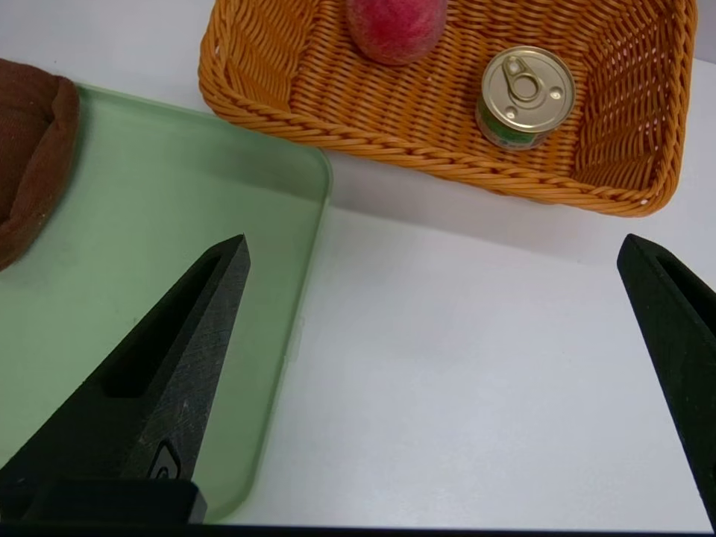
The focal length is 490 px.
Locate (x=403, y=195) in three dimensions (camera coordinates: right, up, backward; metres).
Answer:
(0.035, 0.055, -0.366)

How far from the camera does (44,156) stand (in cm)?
31.3

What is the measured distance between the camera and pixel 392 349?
0.341 metres

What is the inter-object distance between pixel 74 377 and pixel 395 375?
213mm

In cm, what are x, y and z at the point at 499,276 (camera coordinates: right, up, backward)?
(10.6, -0.6, -35.5)

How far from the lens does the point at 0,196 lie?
298mm

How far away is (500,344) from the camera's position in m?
0.345

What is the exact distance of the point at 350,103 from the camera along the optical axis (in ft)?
1.201

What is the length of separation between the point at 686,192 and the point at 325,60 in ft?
1.012

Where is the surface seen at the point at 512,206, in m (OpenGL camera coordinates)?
(0.120, 0.048, -0.368)

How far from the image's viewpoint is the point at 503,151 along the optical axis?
1.180 feet

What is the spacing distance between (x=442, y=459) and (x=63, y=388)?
25.5cm

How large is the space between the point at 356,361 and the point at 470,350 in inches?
3.23

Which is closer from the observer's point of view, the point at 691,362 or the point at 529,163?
the point at 691,362

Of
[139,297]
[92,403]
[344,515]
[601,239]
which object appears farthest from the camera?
[601,239]

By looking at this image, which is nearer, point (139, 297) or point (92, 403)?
point (92, 403)

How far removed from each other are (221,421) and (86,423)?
274 millimetres

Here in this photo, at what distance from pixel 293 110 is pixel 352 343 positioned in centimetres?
17.6

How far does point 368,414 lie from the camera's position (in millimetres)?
331

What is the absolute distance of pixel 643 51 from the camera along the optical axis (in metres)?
0.326

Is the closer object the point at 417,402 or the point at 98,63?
the point at 417,402

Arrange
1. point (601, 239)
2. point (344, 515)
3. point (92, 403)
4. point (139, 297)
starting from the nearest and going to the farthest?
1. point (92, 403)
2. point (344, 515)
3. point (139, 297)
4. point (601, 239)

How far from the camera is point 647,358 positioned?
34.6 centimetres
